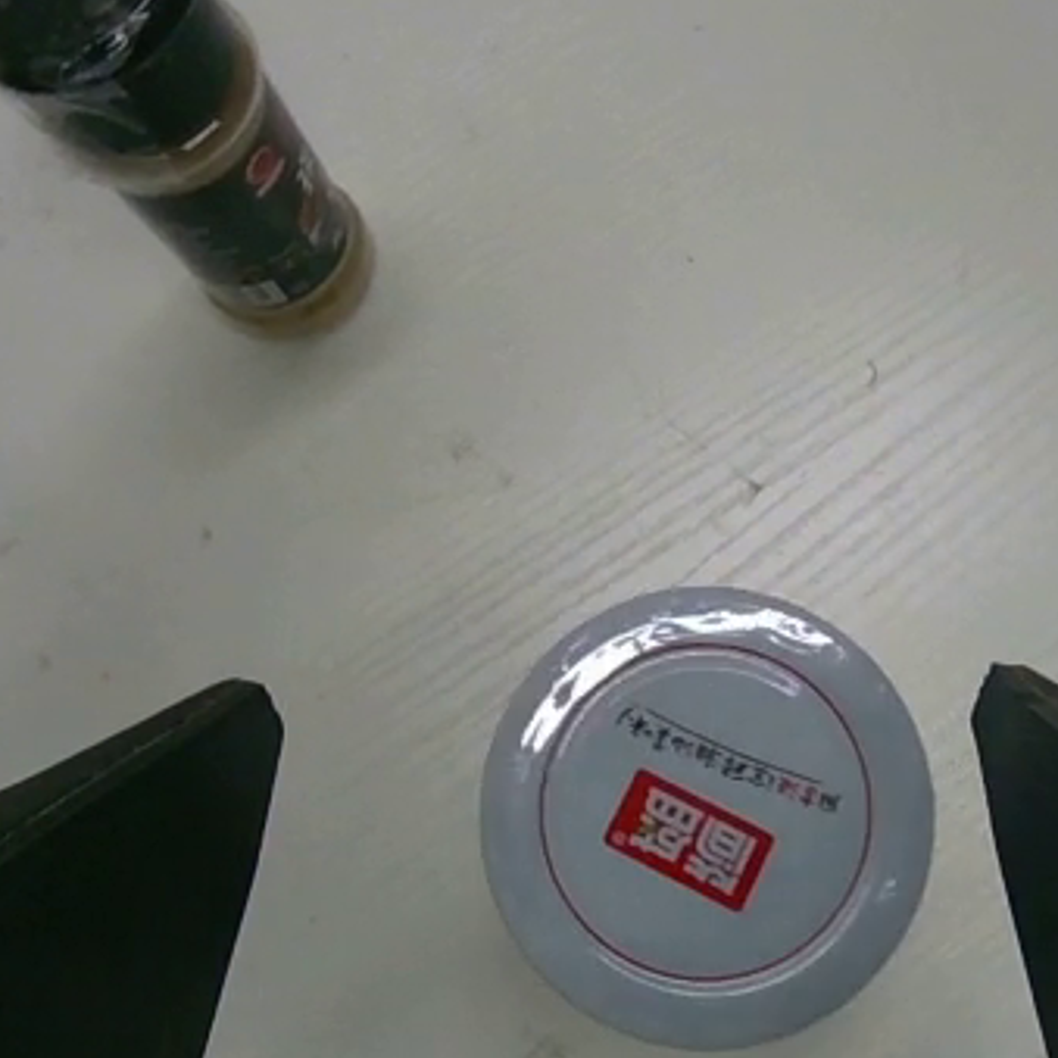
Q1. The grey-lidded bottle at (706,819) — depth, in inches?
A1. roughly 6.7 inches

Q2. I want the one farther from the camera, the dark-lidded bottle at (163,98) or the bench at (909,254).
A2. the bench

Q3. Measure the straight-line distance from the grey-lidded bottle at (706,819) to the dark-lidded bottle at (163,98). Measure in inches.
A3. roughly 5.7 inches

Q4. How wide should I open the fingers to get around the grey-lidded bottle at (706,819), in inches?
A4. roughly 2.5 inches

